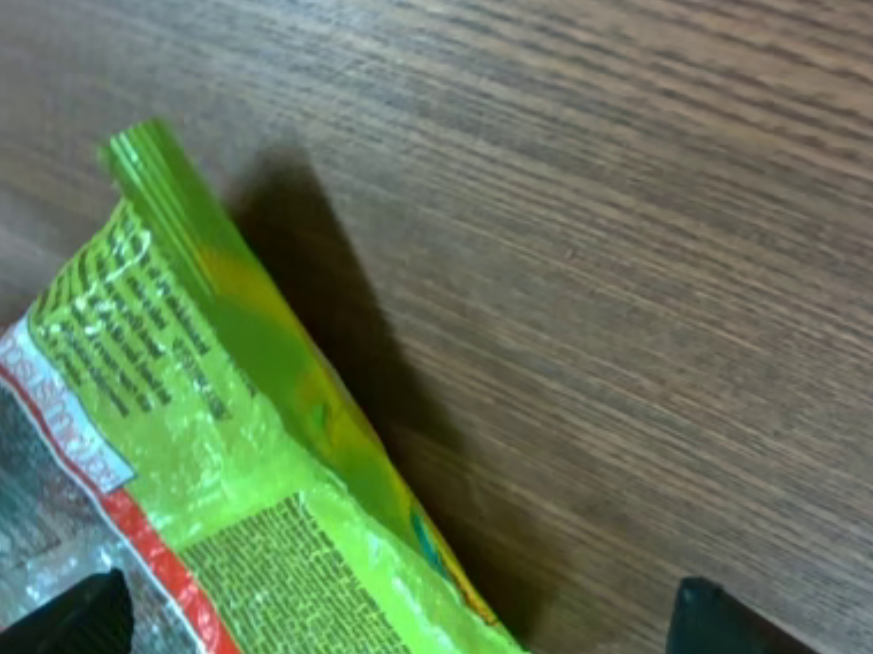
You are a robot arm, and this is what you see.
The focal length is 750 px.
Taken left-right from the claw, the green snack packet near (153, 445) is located 5.1 centimetres left.
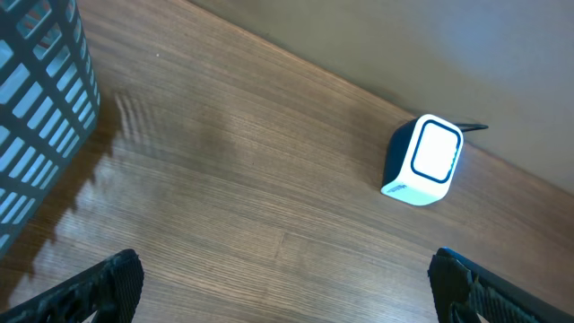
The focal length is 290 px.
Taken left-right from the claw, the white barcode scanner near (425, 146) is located 20.2 centimetres right.
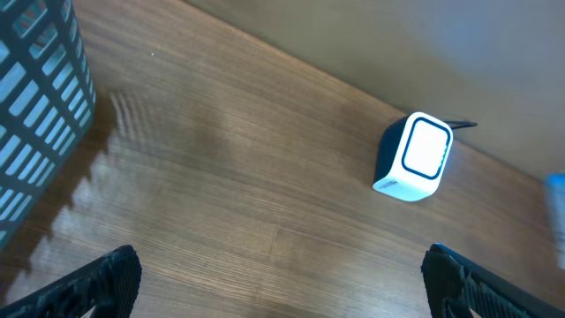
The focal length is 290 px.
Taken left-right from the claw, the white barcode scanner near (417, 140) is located 20.0 centimetres right.
